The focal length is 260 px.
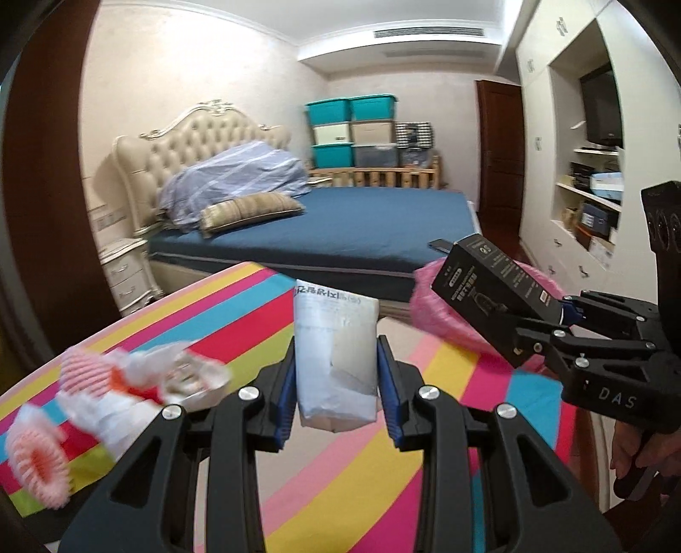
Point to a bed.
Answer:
(341,225)

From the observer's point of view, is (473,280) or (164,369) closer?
(473,280)

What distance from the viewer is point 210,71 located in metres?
1.687

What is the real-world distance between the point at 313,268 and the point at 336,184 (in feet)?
9.085

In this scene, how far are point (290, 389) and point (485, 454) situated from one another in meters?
0.071

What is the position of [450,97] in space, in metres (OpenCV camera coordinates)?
(1.632, -2.694, 2.932)

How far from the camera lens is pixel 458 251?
5.85 inches

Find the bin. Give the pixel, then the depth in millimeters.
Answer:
(443,314), 289 millimeters

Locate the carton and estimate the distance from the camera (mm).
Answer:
[490, 289], 138 mm

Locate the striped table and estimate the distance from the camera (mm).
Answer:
(256, 306), 366 mm

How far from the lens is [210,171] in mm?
1494

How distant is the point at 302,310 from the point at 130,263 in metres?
1.656

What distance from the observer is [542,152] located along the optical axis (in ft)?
5.120

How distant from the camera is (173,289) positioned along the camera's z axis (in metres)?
1.502

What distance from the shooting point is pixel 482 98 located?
2.619m

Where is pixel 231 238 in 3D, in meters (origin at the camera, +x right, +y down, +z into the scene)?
(-0.519, -0.198, 1.167)

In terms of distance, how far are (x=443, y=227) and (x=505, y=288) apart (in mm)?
1032

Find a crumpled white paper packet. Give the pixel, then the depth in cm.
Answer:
(336, 349), 9.9 cm

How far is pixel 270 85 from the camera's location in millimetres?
2449

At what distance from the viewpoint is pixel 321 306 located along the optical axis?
0.376 ft

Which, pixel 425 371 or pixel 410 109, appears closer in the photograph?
pixel 425 371

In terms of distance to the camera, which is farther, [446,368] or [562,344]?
[446,368]
